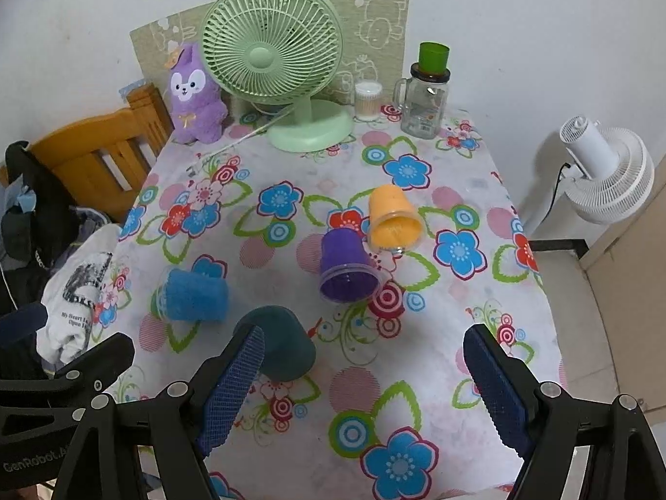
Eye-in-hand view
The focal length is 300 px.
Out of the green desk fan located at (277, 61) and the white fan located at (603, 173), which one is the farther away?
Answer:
the white fan
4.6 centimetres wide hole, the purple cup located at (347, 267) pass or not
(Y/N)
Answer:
N
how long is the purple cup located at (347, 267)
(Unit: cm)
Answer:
9.2 centimetres
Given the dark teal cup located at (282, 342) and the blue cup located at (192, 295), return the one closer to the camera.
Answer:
the dark teal cup
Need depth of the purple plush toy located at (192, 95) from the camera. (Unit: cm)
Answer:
46.8 centimetres
